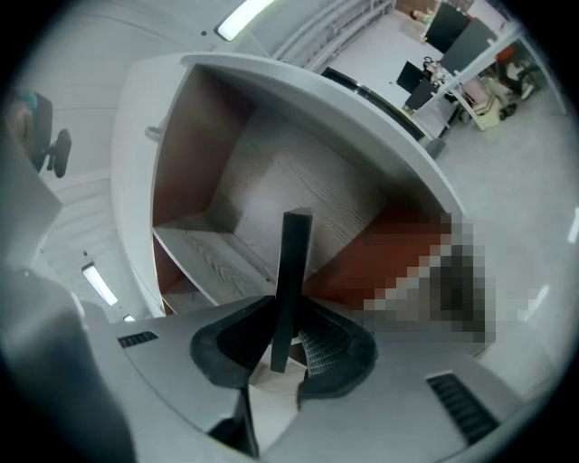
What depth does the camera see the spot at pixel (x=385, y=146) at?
6.4 cm
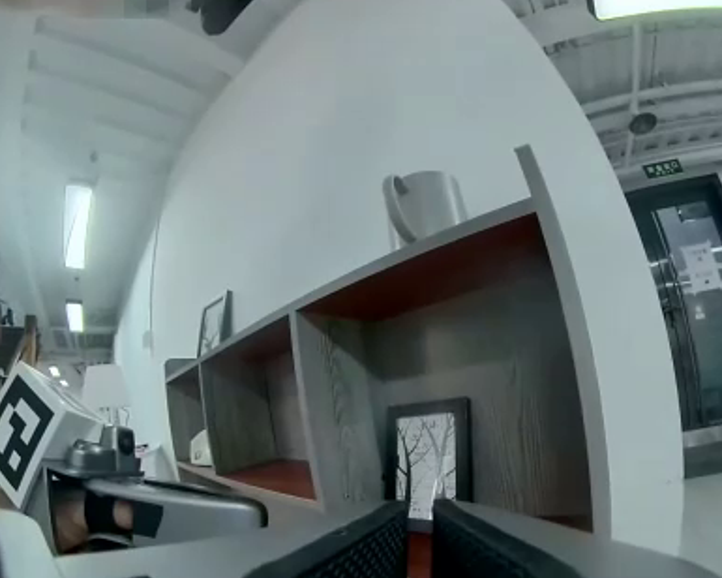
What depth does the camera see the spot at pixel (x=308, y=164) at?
61.3 cm
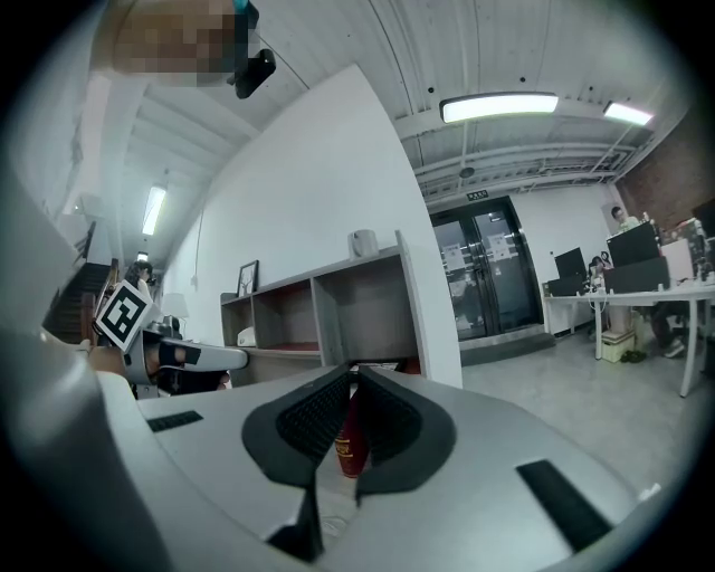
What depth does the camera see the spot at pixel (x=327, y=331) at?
47.2 cm
